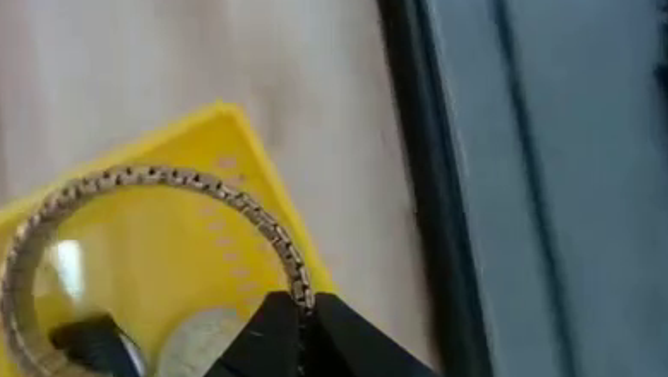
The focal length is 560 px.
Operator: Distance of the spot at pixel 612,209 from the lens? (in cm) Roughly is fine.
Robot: In this image, the depth of the spot at pixel 612,209 is roughly 212 centimetres.
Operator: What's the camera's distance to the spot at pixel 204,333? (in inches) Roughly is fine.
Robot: Seen from the camera, the spot at pixel 204,333 lies at a depth of 8 inches.
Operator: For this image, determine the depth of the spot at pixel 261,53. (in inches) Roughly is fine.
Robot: The spot at pixel 261,53 appears at a camera distance of 11 inches.
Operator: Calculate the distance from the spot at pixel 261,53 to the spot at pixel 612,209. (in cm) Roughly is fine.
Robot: Between the spot at pixel 261,53 and the spot at pixel 612,209, the distance is 211 centimetres.
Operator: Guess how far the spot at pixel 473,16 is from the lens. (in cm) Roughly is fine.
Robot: From the lens, the spot at pixel 473,16 is about 185 centimetres away.
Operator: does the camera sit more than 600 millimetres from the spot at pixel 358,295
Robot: no
